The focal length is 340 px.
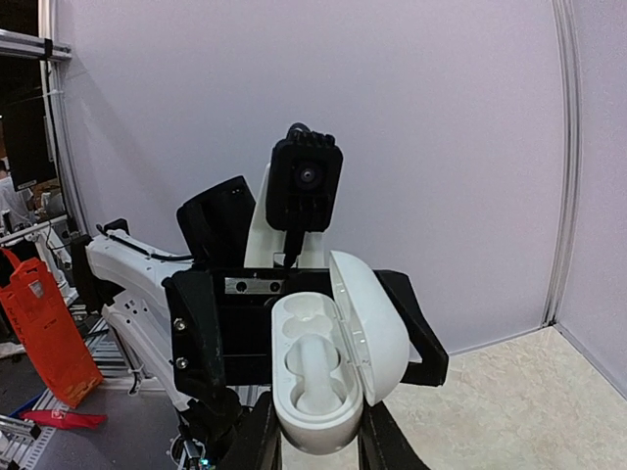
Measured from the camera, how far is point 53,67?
0.437 metres

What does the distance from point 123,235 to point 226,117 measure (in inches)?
10.02

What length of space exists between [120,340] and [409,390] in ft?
2.050

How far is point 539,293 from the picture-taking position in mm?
678

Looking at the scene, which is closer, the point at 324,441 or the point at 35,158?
the point at 324,441

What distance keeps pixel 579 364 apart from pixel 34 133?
4.235ft

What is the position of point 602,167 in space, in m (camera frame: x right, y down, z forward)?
(0.570, -0.130, 0.484)

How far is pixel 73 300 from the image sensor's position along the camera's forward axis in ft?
3.398

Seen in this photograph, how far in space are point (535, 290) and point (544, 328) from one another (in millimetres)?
97

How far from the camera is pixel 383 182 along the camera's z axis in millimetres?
572

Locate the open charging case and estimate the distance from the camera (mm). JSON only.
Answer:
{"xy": [313, 382], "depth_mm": 80}

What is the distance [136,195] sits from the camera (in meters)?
0.552

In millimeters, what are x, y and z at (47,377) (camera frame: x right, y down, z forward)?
(-589, 317, 524)

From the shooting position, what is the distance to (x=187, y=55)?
1.568ft

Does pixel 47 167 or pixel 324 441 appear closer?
pixel 324 441

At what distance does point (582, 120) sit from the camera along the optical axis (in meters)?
0.511

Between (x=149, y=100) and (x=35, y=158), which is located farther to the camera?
(x=35, y=158)

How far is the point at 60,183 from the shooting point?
509 mm
